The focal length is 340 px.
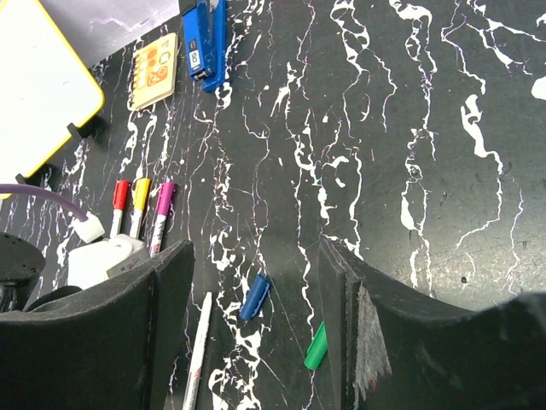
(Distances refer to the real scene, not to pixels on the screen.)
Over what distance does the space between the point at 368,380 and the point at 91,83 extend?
0.56m

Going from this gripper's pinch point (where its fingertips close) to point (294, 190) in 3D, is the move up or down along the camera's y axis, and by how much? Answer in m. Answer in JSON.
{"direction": "up", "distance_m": 0.033}

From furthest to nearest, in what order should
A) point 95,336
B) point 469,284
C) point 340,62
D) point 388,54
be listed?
point 340,62 > point 388,54 > point 469,284 > point 95,336

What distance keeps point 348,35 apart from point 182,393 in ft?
1.28

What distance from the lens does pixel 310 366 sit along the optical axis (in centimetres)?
25.9

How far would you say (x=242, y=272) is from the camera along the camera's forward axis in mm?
326

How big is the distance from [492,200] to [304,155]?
15.9cm

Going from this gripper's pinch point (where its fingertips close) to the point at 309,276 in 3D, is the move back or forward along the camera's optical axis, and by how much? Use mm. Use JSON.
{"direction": "forward", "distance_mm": 140}

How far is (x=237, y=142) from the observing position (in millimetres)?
374

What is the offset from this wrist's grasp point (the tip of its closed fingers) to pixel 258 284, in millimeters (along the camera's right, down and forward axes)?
(-6, 52, 153)

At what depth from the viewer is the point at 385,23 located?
12.37 inches

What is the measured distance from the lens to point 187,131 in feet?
1.39

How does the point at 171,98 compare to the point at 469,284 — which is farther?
the point at 171,98

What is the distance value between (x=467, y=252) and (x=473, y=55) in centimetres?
15.8

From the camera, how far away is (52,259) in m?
0.51

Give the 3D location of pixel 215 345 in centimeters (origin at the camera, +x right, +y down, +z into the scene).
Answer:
(-5.6, 13.2, 32.1)

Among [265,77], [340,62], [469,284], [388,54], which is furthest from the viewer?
[265,77]

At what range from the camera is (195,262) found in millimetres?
360

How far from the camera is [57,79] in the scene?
0.51m

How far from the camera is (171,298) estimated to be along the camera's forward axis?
11.3 cm

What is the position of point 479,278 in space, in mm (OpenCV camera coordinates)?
(140, 48, 226)

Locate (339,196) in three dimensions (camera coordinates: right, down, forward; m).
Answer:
(0.057, -0.011, 0.294)

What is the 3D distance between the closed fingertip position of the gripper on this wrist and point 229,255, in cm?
19.6

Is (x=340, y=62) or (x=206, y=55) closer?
(x=340, y=62)

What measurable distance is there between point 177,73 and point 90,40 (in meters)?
0.24

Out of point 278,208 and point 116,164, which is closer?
point 278,208

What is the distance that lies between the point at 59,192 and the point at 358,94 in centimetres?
50.8
